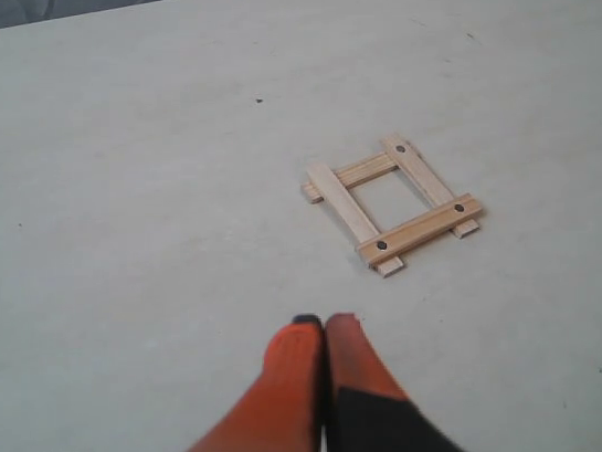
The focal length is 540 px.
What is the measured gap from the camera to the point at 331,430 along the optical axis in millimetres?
97

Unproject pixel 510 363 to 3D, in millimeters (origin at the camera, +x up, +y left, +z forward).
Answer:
(-90, -138, 358)

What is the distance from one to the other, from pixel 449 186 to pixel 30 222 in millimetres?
324

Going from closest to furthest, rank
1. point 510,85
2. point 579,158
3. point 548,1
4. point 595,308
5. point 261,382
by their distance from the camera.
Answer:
point 261,382 < point 595,308 < point 579,158 < point 510,85 < point 548,1

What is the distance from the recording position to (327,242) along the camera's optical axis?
40.8cm

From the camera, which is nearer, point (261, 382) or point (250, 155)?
point (261, 382)

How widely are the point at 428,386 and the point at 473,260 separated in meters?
0.109

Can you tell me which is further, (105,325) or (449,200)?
(449,200)

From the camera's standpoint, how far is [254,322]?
36.5 centimetres

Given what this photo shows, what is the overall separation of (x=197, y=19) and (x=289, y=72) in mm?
129

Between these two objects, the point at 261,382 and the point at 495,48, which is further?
the point at 495,48

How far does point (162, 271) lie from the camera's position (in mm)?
385

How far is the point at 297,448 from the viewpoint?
7.0 cm

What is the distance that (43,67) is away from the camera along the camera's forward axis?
0.512m

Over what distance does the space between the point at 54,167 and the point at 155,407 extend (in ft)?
0.710

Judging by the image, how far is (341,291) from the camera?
0.384 metres

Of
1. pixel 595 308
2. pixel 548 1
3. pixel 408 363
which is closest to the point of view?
pixel 408 363

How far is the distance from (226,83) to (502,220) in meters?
0.279

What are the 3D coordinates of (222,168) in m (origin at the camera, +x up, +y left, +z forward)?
(0.047, 0.064, 0.448)

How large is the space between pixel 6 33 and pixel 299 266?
389 millimetres

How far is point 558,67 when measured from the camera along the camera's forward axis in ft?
1.871

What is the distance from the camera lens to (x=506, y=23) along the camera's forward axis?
0.618 metres

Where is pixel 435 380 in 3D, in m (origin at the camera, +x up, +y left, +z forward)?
(-0.098, -0.086, 0.348)
